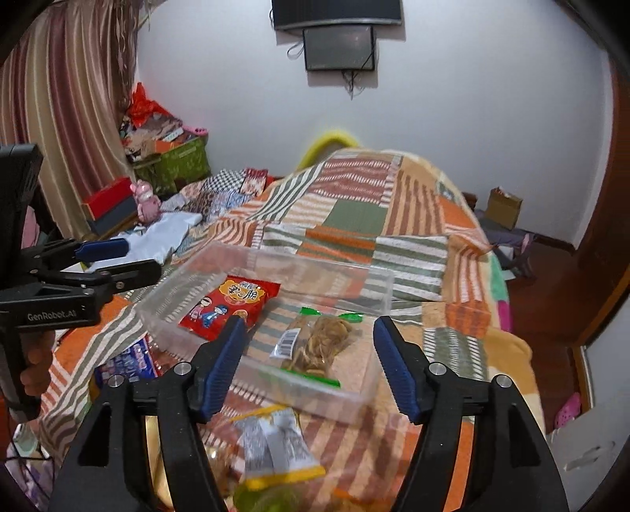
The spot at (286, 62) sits 1104 mm from the camera.
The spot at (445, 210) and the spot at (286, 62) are 1335 mm apart.
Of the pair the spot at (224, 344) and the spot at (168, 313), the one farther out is the spot at (168, 313).
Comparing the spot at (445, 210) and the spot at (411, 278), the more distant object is the spot at (445, 210).
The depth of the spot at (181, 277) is 283 mm.
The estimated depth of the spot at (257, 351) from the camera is 264 mm.
